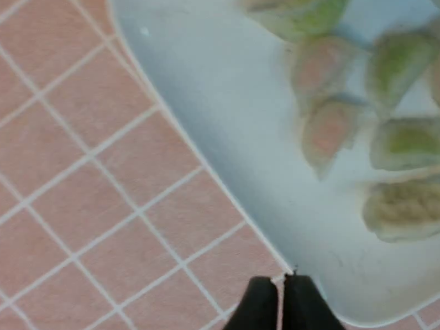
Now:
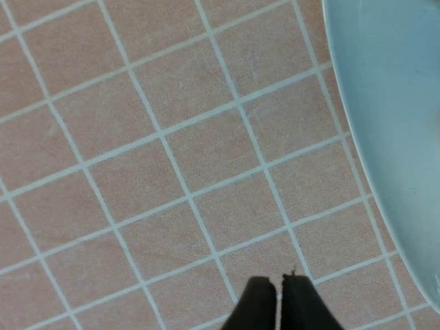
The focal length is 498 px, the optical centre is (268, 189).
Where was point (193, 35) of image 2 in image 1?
[23, 101]
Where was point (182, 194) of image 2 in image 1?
[66, 256]
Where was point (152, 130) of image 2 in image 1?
[15, 201]
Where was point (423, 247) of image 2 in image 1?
[311, 257]
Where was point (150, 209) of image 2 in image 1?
[37, 278]
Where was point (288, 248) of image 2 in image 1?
[188, 285]
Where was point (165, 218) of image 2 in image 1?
[54, 283]
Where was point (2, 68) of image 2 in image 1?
out of view
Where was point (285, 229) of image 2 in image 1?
[180, 268]
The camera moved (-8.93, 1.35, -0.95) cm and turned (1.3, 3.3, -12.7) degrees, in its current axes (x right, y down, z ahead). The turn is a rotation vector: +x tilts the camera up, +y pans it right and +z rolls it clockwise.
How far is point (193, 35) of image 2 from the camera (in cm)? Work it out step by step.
In image 1: (23, 101)
Lens distortion: small
Corrected for the turn = (23, 101) rotated by (-1.3, -3.3, 12.7) degrees = (13, 54)
Disparity in x = 13 − 193 = -180 px
Pixels from centre = 13 − 268 = -255 px
Depth = (focal length × move right − pixels from centre × move ahead) ÷ disparity = (498 × (-8.93) − (-255) × (-0.95)) ÷ (-180) = (-4447.14 − 242.25) ÷ (-180) = -4689.39 ÷ (-180) = 26.1 cm
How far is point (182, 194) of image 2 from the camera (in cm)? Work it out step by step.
In image 1: (66, 256)
Lens distortion: small
Corrected for the turn = (66, 256) rotated by (-1.3, -3.3, 12.7) degrees = (20, 219)
Disparity in x = 20 − 182 = -162 px
Pixels from centre = 20 − 268 = -248 px
Depth = (focal length × move right − pixels from centre × move ahead) ÷ disparity = (498 × (-8.93) − (-248) × (-0.95)) ÷ (-162) = (-4447.14 − 235.6) ÷ (-162) = -4682.74 ÷ (-162) = 28.9 cm
